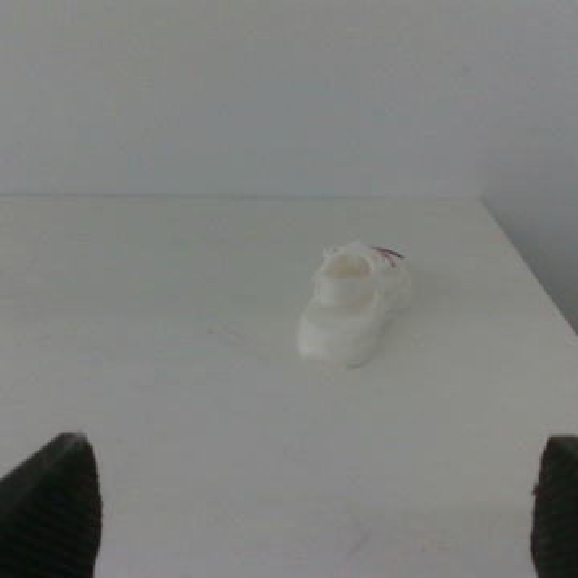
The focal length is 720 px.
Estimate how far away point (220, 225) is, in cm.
59.7
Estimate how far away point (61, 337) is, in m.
0.438
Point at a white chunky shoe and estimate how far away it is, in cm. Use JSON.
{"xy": [363, 283], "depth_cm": 42.1}
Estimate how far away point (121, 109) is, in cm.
60.9
